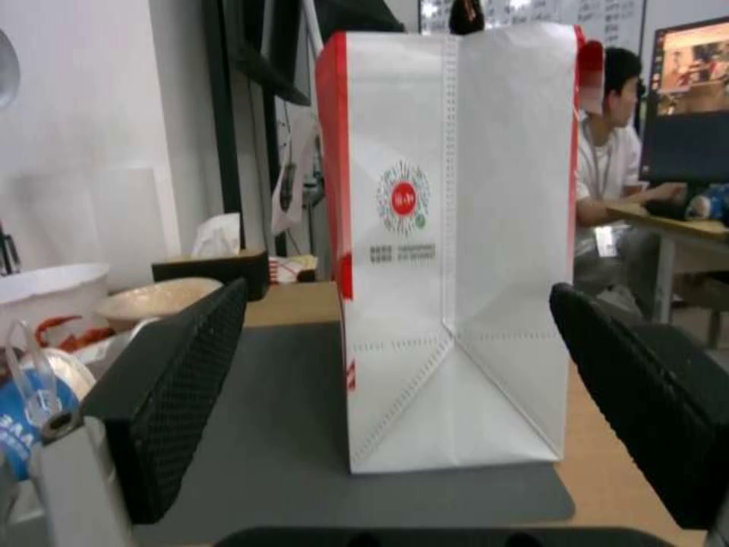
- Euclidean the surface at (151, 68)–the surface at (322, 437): 0.767 m
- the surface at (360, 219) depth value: 0.295 m
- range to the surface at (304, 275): 1.370 m
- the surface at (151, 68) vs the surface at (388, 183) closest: the surface at (388, 183)
